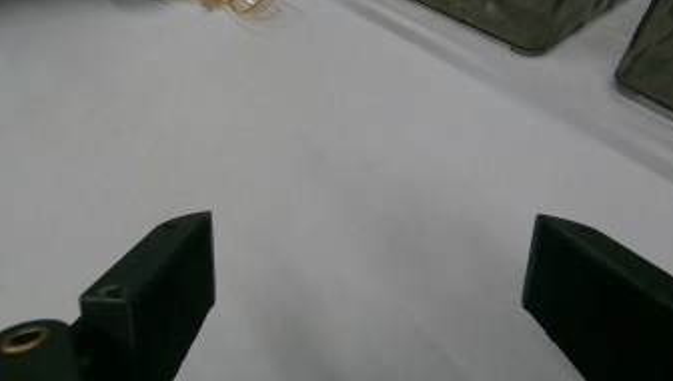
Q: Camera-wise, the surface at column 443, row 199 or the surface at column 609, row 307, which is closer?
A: The surface at column 609, row 307
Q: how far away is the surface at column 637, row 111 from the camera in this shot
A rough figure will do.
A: About 18 centimetres
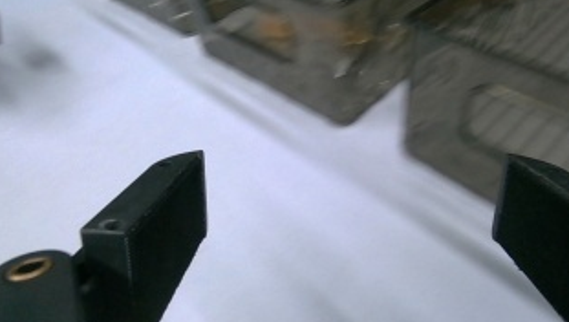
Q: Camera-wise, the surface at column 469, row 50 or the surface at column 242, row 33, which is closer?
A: The surface at column 469, row 50
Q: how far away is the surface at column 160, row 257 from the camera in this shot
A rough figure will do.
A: About 7 centimetres
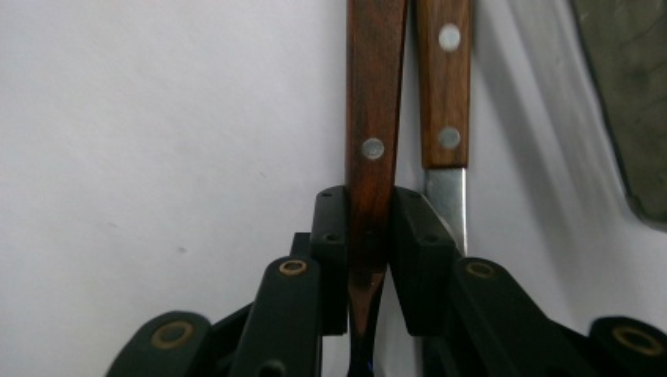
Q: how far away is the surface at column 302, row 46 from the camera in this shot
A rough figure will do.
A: About 10 centimetres
